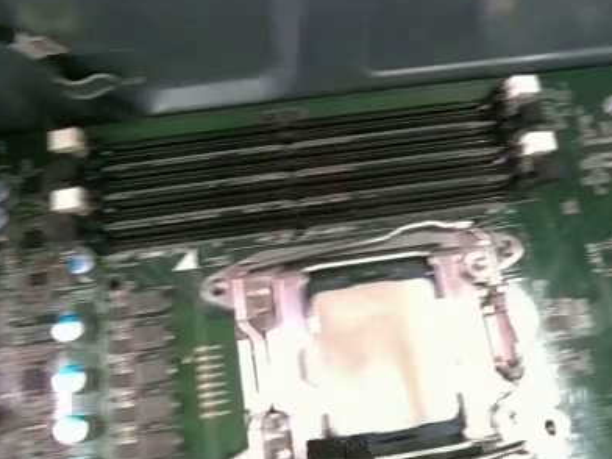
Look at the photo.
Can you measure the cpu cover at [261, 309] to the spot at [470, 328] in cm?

6.4

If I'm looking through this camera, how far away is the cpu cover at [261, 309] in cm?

18.9

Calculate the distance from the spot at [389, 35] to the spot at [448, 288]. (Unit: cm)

8.0

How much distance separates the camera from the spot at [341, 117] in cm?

21.1

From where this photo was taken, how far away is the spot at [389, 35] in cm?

19.1

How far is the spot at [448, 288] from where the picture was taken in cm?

19.1

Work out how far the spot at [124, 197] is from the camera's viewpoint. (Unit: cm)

20.2

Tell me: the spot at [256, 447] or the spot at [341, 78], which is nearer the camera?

spot at [256, 447]

